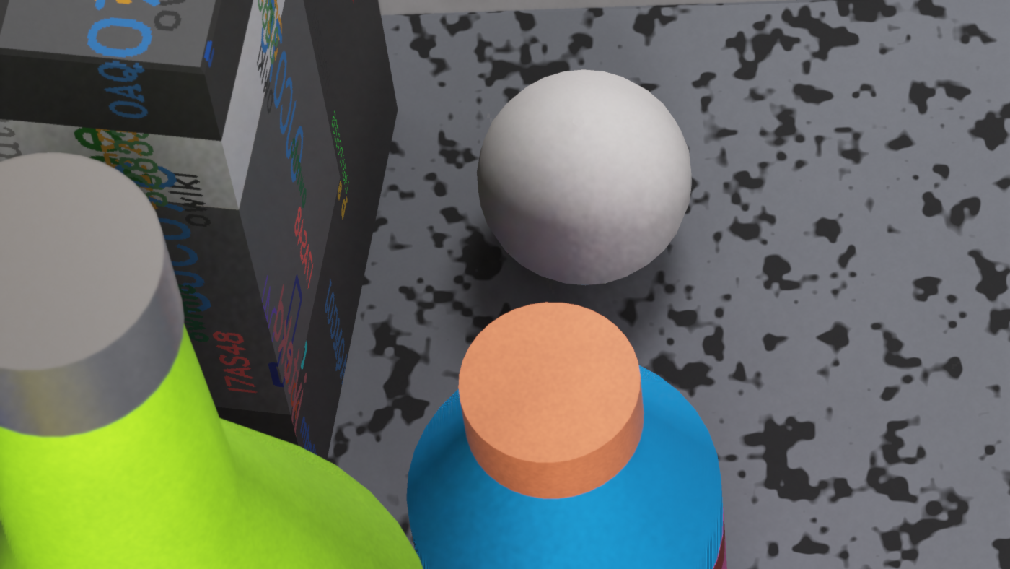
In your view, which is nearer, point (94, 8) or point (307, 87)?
point (94, 8)

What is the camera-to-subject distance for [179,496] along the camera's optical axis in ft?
1.702

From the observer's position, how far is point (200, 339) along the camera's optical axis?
74.7 centimetres

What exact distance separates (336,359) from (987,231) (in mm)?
135

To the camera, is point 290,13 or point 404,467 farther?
point 404,467

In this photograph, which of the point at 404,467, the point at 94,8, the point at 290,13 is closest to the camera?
the point at 94,8

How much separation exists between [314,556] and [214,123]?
14.0 centimetres

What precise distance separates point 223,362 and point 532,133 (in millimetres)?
84

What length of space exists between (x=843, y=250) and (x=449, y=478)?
0.160 meters

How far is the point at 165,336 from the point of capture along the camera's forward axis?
0.492 metres

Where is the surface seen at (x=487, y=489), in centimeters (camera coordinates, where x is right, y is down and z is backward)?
(-0.3, 3.4, -68.4)

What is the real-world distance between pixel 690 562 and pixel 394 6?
123.2 centimetres

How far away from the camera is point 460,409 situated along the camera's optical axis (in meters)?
0.697

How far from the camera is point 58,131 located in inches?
27.15

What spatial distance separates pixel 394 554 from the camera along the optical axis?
58.3cm

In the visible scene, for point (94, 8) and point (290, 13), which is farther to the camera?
point (290, 13)

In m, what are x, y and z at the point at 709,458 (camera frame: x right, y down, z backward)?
(0.035, 0.030, -0.704)

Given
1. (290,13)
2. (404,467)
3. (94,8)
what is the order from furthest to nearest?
(404,467) → (290,13) → (94,8)

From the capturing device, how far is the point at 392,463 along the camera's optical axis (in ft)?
2.658

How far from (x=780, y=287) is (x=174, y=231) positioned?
0.520 feet

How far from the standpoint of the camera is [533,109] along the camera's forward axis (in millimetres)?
801

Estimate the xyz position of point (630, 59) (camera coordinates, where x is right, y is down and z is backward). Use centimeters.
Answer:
(2.6, -4.7, -85.3)

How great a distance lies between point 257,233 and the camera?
72.1cm
